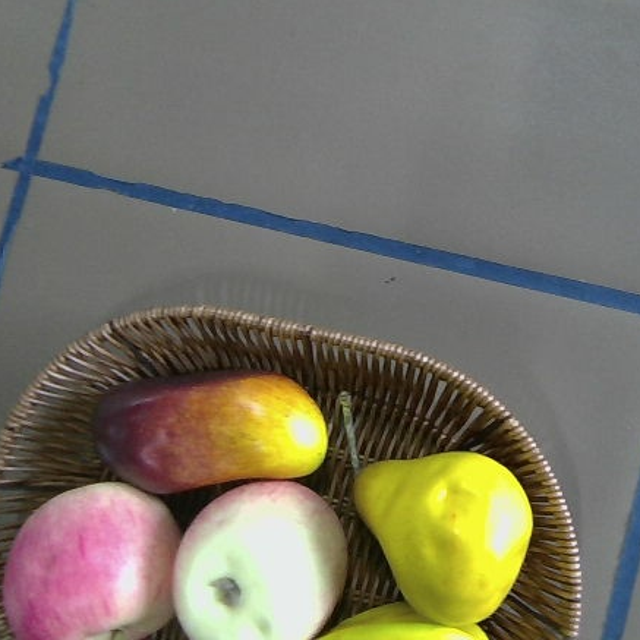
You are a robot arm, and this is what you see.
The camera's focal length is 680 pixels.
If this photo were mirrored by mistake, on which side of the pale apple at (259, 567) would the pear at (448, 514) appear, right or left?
left
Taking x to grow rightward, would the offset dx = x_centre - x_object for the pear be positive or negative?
negative
